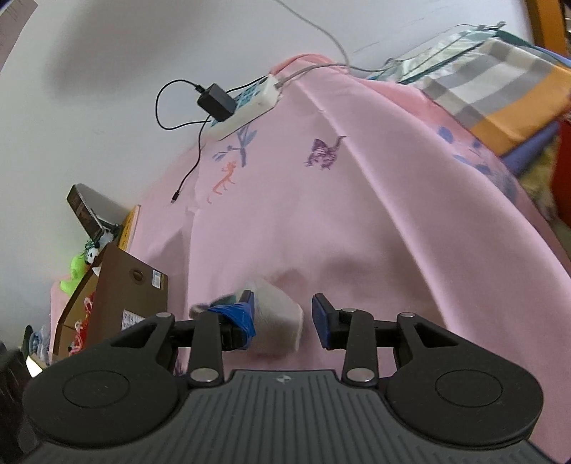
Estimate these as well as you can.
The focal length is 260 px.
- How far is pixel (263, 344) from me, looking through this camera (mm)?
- It's 187 mm away.
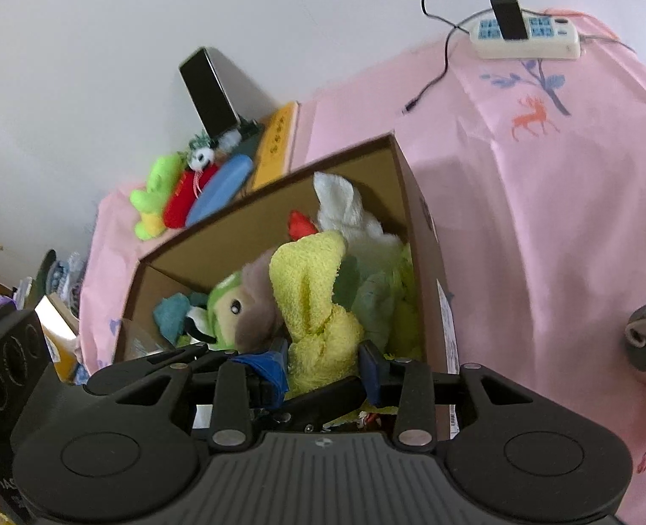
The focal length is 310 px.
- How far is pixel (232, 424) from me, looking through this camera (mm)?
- It's 60 mm away.
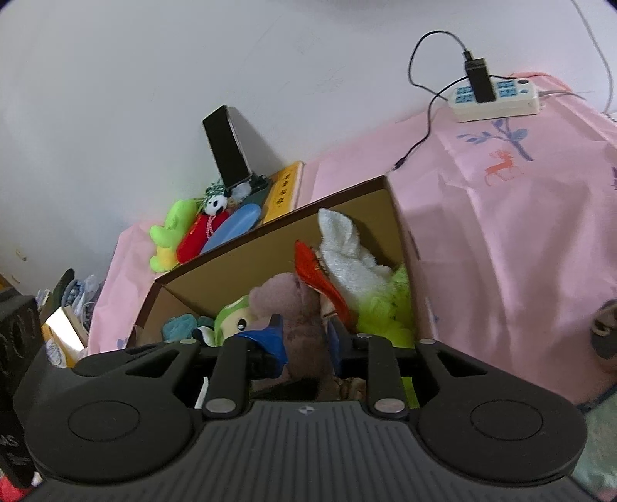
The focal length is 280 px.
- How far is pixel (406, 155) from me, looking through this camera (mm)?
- It's 416 mm away.
